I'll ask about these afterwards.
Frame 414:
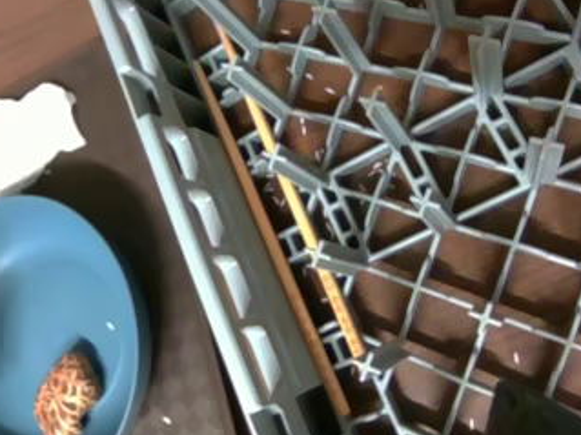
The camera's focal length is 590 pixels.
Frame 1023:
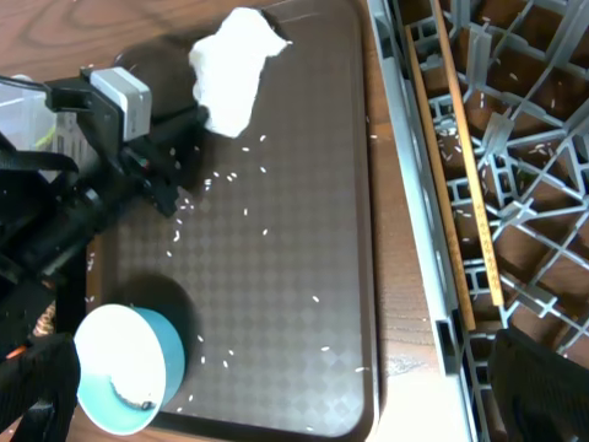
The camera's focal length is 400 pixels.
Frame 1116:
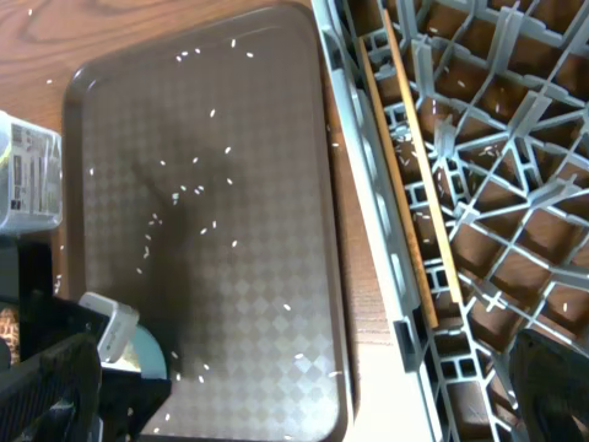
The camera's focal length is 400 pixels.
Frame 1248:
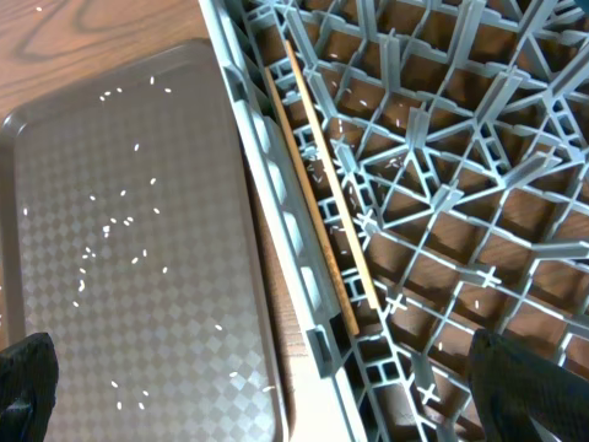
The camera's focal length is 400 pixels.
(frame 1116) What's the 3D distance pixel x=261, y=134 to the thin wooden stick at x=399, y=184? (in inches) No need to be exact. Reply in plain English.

approx 6 in

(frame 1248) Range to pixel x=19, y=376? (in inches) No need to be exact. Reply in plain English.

I'd say 3 in.

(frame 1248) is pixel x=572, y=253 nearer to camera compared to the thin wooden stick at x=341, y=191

yes

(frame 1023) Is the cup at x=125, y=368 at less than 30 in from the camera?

yes

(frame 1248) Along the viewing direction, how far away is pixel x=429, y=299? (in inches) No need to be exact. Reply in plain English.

Roughly 13 in from the viewpoint.

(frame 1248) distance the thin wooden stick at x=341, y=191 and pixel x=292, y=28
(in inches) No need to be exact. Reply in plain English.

It comes to 5 in.

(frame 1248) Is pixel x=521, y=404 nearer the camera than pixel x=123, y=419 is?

yes

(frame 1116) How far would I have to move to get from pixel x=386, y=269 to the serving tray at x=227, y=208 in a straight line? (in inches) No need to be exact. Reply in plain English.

The distance is about 8 in.

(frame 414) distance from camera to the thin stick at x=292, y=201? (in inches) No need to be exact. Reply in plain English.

The camera is 14 in from the thin stick at x=292, y=201.

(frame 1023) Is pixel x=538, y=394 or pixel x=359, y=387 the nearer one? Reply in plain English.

Pixel x=538, y=394, by the look of it.

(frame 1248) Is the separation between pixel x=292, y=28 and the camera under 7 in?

no

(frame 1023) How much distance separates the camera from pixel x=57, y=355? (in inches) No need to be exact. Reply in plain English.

Approximately 3 in.

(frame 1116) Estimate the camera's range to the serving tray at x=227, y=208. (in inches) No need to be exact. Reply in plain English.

Estimated at 15 in.

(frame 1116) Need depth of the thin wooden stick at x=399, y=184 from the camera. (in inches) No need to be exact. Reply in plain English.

Approximately 12 in.

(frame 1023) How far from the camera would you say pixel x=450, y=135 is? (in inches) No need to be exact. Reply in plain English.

Close to 12 in.

